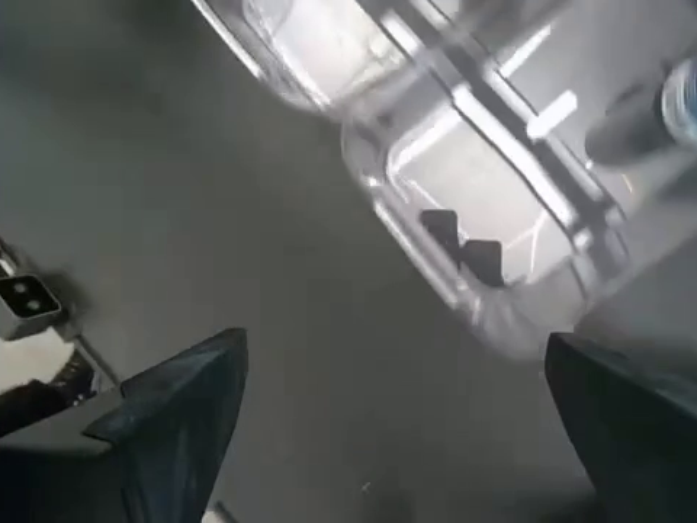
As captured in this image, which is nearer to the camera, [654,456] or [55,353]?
[654,456]

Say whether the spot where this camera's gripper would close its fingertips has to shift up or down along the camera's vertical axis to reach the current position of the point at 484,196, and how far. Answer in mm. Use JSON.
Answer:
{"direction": "up", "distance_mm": 67}

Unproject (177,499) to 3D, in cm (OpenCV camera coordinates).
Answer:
(-2.7, 3.8, 7.4)

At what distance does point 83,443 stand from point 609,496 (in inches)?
3.41

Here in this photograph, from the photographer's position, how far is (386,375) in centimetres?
36.7

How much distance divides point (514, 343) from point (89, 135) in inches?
15.07

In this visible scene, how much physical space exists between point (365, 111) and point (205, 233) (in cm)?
16.0

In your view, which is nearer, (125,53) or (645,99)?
(645,99)

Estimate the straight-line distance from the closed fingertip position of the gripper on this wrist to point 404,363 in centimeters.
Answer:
26.4

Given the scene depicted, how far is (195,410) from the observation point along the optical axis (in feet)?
0.259

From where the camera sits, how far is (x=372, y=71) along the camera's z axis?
355 mm

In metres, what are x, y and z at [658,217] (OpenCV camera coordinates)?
(0.218, -0.031, 0.326)

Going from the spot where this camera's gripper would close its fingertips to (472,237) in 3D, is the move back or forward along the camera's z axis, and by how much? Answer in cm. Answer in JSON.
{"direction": "forward", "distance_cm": 24.0}

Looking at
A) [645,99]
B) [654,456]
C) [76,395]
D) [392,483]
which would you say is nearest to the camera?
[654,456]

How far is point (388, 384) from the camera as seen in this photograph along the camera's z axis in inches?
14.44

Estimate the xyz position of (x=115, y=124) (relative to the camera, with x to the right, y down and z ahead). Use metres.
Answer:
(-0.193, -0.114, 0.392)

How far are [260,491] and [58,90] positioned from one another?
0.377m

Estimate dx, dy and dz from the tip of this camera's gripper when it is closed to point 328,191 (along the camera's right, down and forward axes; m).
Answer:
(-0.027, -0.074, 0.257)

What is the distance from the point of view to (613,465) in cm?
8.3

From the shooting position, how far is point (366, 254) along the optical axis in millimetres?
364

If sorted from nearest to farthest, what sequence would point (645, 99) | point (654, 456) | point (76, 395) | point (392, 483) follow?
point (654, 456) < point (645, 99) < point (392, 483) < point (76, 395)

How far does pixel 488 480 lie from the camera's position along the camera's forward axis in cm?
35.8

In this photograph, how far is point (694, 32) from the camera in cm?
31.6

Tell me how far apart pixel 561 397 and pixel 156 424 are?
8.0cm

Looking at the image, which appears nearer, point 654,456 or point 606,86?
point 654,456

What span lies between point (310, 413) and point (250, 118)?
23.9 cm

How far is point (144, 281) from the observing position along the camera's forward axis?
397 mm
